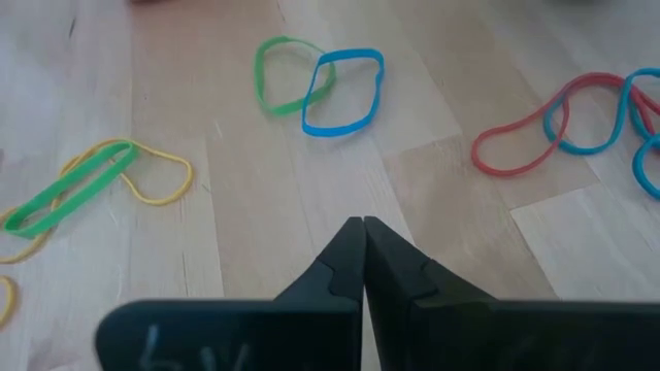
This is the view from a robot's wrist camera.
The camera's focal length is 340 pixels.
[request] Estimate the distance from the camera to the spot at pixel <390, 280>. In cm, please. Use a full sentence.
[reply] The range from the camera to the spot at pixel <390, 280> is 7.3 cm.
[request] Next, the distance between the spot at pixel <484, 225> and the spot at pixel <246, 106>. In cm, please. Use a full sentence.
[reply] The actual distance between the spot at pixel <484, 225> and the spot at pixel <246, 106> is close to 15.1 cm.
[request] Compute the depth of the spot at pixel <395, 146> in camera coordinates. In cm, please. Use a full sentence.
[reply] The distance between the camera and the spot at pixel <395, 146> comes out to 18.3 cm.
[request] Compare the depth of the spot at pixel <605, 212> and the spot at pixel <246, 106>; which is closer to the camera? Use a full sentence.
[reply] Comparing the spot at pixel <605, 212> and the spot at pixel <246, 106>, the smaller distance from the camera belongs to the spot at pixel <605, 212>.
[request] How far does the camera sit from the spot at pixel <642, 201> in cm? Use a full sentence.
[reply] Looking through the camera, the spot at pixel <642, 201> is about 15.4 cm away.
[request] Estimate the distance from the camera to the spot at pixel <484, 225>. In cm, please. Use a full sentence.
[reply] The camera is separated from the spot at pixel <484, 225> by 15.8 cm.
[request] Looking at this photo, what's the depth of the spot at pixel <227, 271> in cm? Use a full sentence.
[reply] Looking through the camera, the spot at pixel <227, 271> is about 16.2 cm away.
